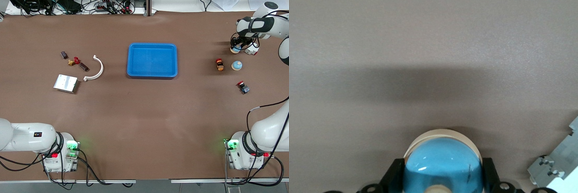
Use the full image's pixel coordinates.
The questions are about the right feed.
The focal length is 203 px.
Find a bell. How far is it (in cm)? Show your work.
Position in the image: (442, 181)
Opposite edges: (403, 173), (482, 173)
Size in pixels = 482 - 403 = 79 px
True size ≈ 5.4 cm
Distance = focal length · true size / size in pixels = 203 · 5.4 / 79 = 13.9 cm
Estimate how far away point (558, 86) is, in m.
0.167
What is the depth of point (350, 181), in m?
0.183
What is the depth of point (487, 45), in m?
0.166
